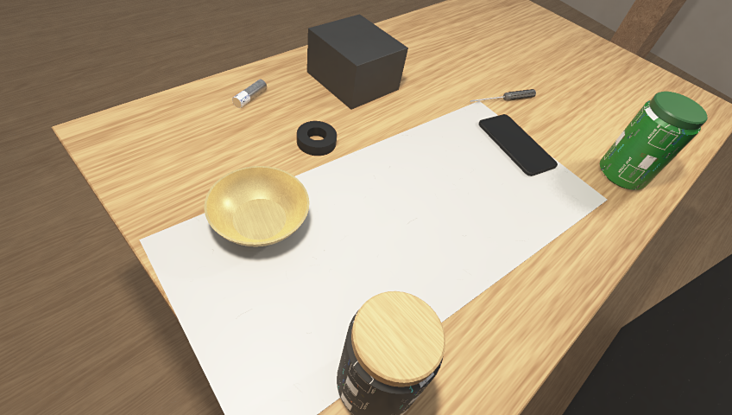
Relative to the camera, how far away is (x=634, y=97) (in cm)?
92.4

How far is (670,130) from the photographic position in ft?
2.028

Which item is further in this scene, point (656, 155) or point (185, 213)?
point (656, 155)

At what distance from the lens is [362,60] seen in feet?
2.286

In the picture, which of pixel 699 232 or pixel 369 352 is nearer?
pixel 369 352

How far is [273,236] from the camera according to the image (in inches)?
21.56

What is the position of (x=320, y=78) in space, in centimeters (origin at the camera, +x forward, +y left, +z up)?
(78.4, 8.7, 24.7)

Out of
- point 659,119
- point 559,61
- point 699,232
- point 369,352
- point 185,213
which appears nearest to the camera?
point 369,352

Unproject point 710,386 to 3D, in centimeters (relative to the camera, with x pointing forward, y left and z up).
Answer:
(69.2, -58.3, -30.3)

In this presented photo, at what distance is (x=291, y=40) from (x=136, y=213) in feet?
7.076

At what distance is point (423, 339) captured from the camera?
1.140 feet

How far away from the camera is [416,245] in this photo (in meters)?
0.576

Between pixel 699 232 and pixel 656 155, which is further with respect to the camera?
pixel 699 232

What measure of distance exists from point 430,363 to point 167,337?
3.847 feet

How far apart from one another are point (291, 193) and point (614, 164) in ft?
1.807

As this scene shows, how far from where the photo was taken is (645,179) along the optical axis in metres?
0.691

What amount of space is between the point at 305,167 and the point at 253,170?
0.310 ft

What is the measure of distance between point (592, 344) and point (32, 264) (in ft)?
6.314

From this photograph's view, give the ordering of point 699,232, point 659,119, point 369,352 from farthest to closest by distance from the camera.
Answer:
1. point 699,232
2. point 659,119
3. point 369,352

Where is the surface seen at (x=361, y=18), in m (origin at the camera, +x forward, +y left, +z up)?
(0.792, 0.009, 0.365)

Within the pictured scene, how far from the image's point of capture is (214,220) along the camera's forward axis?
0.527 meters

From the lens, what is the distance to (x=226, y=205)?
0.560 m

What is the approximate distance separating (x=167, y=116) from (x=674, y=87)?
1.118 meters
